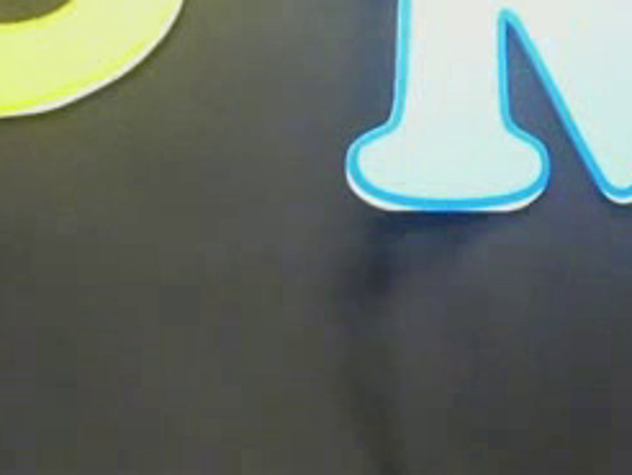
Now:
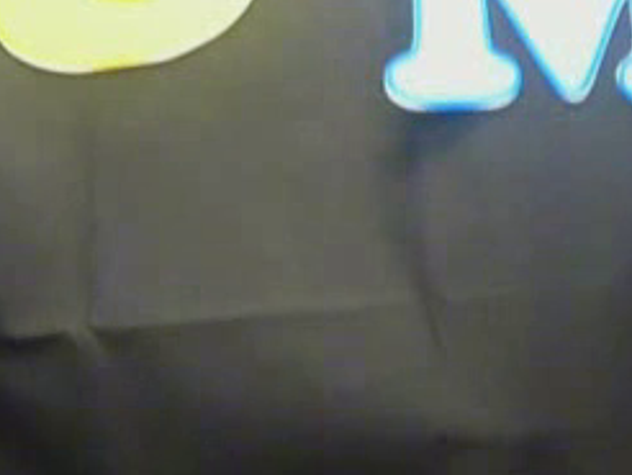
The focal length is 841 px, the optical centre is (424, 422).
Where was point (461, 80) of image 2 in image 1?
[462, 165]
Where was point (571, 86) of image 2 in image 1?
[620, 179]
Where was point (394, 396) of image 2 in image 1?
out of view
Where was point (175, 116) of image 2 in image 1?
[59, 193]
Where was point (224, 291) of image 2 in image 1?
[113, 445]
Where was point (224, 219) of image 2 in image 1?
[115, 344]
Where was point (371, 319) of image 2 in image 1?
out of view
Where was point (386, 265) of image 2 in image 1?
[336, 423]
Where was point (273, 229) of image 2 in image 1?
[181, 363]
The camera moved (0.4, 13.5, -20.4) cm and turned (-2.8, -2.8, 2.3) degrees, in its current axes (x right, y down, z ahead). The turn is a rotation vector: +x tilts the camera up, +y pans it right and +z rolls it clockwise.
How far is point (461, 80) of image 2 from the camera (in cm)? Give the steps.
Match in image 1: (462, 165)
Lens distortion: too large to triangulate
Depth by eye ≈ 66.7 cm
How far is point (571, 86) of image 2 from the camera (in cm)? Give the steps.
Match in image 1: (620, 179)
Lens distortion: too large to triangulate
Depth by eye ≈ 67.1 cm
